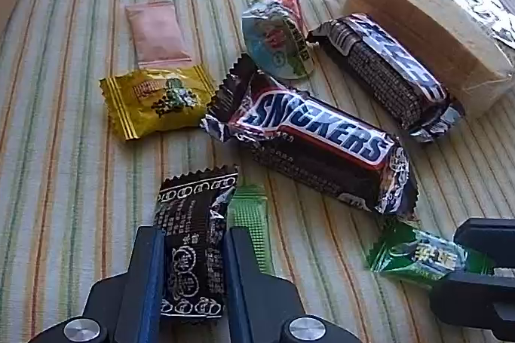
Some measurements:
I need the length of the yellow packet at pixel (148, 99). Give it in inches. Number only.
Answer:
1.6
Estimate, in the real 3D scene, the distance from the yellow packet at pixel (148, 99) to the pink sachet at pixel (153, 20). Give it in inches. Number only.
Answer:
2.1
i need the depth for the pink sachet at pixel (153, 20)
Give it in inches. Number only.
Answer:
7.8
